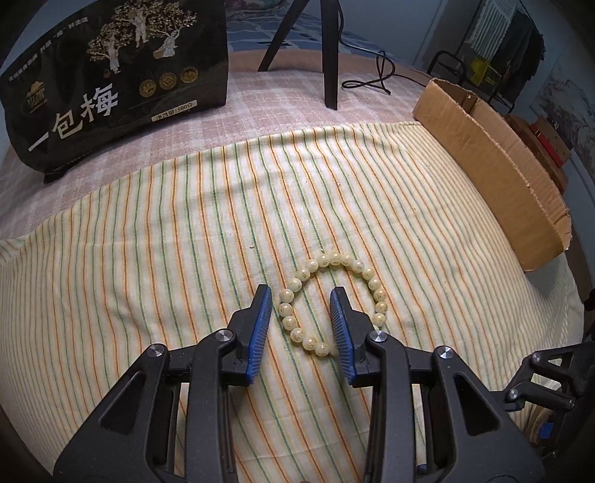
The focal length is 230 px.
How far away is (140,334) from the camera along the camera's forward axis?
93mm

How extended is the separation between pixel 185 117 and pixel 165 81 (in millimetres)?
46

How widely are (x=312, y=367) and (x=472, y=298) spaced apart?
133 mm

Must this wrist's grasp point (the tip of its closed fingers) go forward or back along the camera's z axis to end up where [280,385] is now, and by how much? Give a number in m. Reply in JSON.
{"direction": "back", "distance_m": 0.034}

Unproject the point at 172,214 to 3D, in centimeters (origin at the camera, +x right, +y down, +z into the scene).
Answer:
(-8.0, -1.2, 12.9)

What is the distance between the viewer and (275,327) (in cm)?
11.1

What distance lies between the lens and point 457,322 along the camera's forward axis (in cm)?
12.4

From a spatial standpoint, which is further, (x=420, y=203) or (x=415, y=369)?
(x=420, y=203)

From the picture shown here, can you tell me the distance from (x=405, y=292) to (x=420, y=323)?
0.02 meters

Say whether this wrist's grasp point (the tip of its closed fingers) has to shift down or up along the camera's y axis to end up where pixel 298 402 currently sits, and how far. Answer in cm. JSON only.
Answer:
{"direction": "down", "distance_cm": 5.0}

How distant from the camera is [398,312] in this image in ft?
0.40

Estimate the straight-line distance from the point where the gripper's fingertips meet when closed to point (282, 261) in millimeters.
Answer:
21

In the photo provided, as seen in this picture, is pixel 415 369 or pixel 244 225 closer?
pixel 415 369

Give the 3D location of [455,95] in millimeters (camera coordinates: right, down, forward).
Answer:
(240, -213, 239)

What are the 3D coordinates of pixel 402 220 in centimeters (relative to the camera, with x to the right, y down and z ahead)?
(7.7, -1.1, 15.8)

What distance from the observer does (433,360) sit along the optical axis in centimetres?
6.2

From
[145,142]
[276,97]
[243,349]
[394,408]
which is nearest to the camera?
[394,408]

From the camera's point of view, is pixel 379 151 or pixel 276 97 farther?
pixel 276 97

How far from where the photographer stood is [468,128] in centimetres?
17.6

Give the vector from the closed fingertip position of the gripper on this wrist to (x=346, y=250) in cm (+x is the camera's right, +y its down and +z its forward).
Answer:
(3.0, -2.5, 0.8)

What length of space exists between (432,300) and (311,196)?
0.11 m

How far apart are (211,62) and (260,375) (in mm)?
239

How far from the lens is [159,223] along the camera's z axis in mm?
125

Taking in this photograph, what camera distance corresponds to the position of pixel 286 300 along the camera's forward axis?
0.12m

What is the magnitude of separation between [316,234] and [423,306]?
8.5 cm

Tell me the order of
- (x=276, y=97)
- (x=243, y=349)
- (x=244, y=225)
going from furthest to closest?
1. (x=276, y=97)
2. (x=244, y=225)
3. (x=243, y=349)

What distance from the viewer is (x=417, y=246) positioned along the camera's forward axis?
14.8 cm
